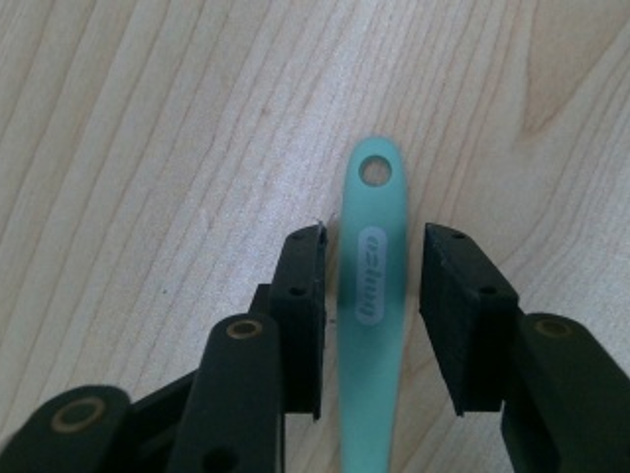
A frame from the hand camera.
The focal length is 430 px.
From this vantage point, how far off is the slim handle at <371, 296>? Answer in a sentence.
The picture puts the slim handle at <371, 296> at a depth of 10.9 centimeters.

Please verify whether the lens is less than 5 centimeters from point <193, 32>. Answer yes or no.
No

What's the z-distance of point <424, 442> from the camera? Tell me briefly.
Point <424, 442> sits 11.8 centimeters from the camera.

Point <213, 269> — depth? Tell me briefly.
Point <213, 269> lies at roughly 12.1 centimeters from the camera.

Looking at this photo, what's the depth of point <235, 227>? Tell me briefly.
Point <235, 227> appears at a camera distance of 12.0 centimeters.

